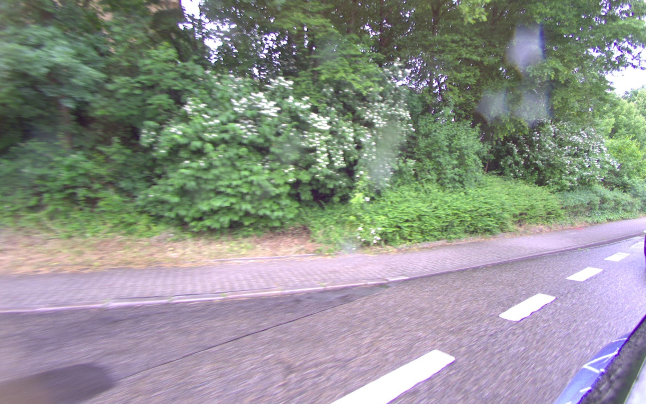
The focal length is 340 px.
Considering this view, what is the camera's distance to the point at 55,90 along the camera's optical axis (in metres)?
6.17

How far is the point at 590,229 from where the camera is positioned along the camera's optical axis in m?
12.4

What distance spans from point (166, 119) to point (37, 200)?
3079mm

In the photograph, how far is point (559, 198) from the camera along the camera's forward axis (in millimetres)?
13354

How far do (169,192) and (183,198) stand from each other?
1.08 ft

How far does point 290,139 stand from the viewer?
7.85 m

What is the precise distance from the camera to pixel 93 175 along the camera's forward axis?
725 cm

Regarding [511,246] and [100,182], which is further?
[511,246]

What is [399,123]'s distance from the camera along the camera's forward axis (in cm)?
962

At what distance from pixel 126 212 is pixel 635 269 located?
34.9 ft

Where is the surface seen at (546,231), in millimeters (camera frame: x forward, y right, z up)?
(11908, 7677, -969)

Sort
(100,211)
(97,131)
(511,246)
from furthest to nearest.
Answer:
(511,246) → (97,131) → (100,211)

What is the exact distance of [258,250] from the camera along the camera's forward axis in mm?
7260

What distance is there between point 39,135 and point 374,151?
26.3 ft

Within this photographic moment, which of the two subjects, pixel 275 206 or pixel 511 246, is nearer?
pixel 275 206

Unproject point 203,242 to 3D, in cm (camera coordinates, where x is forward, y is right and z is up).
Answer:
(746, -261, -84)

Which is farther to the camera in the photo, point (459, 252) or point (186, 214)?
point (459, 252)

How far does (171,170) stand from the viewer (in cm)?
743

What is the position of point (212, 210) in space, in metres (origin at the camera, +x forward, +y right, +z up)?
(7.55, -2.44, -0.18)

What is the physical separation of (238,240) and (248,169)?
1562 millimetres

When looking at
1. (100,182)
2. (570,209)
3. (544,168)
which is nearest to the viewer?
(100,182)

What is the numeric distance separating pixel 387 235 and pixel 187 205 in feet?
16.1

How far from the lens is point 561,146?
14.6 metres
